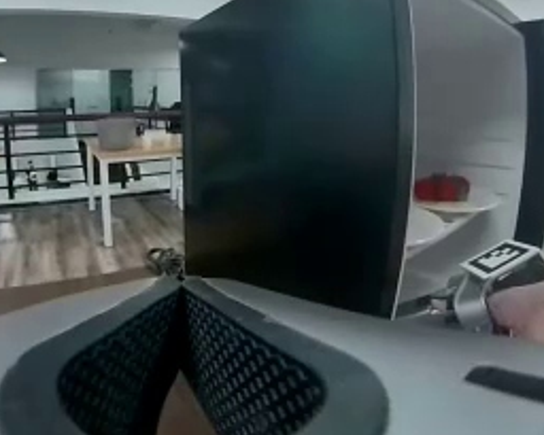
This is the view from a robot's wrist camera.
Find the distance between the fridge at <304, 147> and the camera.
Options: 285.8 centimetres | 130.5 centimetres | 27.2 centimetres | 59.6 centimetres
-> 27.2 centimetres
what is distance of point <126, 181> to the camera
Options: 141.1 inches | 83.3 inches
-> 141.1 inches
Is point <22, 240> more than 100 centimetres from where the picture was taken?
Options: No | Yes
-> Yes
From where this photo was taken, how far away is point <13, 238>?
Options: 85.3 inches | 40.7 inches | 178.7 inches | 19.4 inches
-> 85.3 inches
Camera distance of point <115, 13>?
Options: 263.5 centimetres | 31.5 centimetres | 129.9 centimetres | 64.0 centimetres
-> 263.5 centimetres
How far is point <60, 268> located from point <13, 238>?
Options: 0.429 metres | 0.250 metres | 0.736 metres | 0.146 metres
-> 0.736 metres
